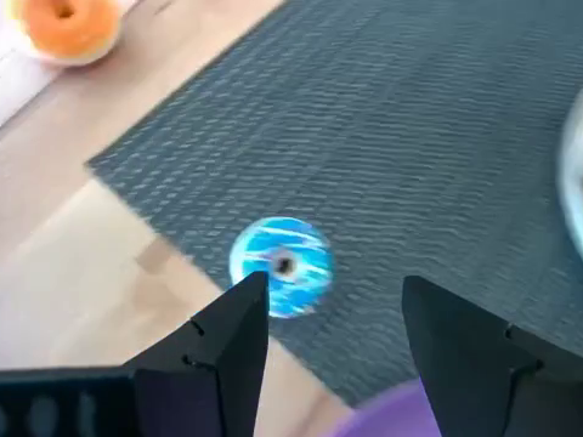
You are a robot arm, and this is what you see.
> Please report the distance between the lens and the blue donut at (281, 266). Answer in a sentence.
Seen from the camera, the blue donut at (281, 266) lies at a depth of 7.8 in.
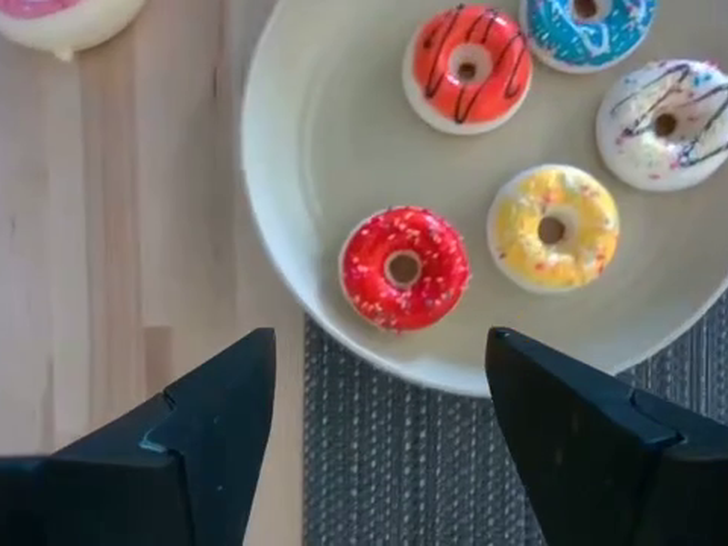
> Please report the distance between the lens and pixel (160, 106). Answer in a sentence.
Seen from the camera, pixel (160, 106) lies at a depth of 8.6 in.
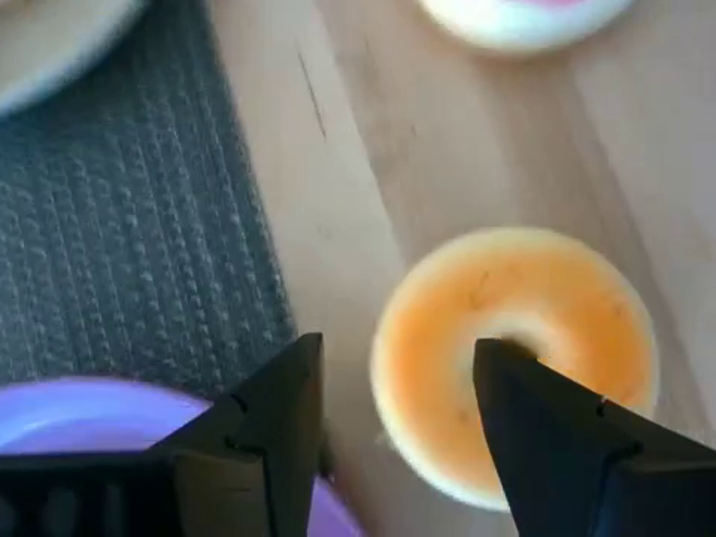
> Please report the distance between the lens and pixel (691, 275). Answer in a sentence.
Seen from the camera, pixel (691, 275) lies at a depth of 6.8 in.
